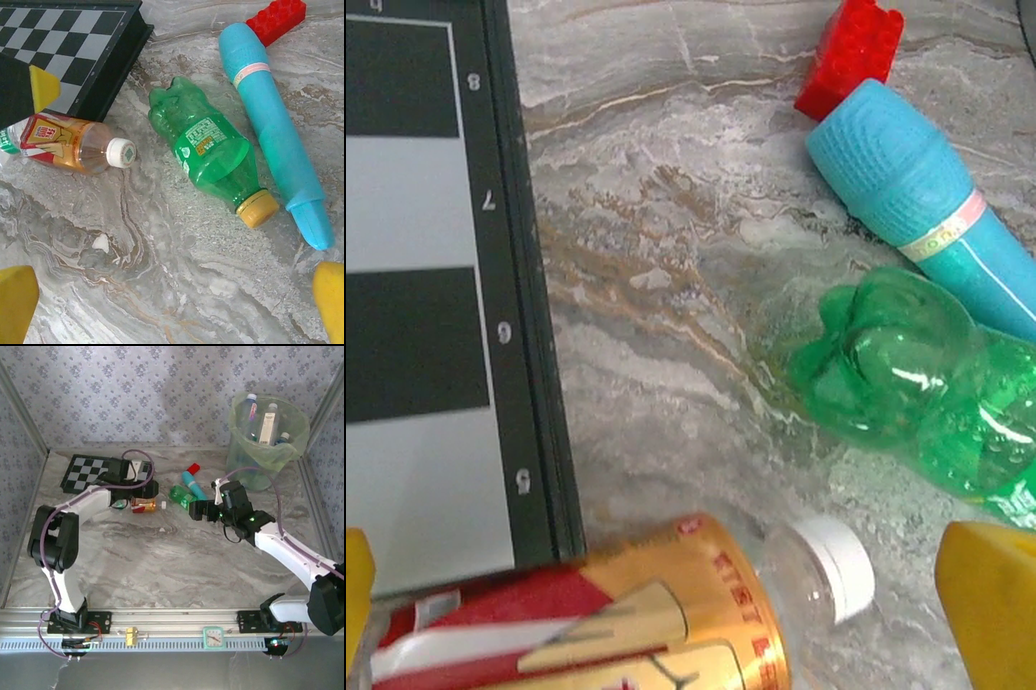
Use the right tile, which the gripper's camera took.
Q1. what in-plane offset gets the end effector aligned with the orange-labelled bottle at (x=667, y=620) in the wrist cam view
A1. Right by 0.2 inches, down by 1.6 inches

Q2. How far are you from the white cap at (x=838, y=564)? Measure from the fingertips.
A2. 3.5 inches

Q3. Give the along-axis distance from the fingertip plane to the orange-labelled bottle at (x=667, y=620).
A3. 0.8 inches

